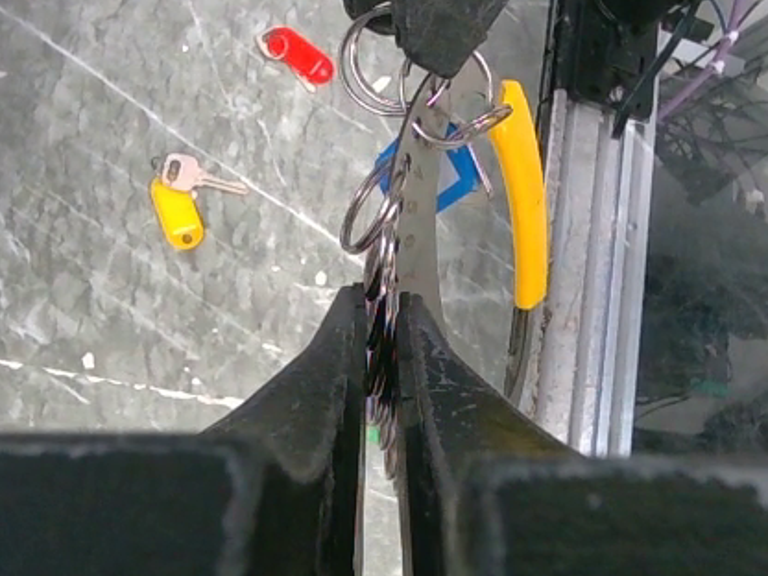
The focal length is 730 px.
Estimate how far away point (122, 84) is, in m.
0.449
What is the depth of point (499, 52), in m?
0.540
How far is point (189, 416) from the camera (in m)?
0.415
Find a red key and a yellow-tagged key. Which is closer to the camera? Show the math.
Red key: pixel (281, 45), depth ≈ 48.4 cm
Yellow-tagged key: pixel (176, 207), depth ≈ 43.7 cm
Comparison: 43.7 < 48.4
Answer: yellow-tagged key
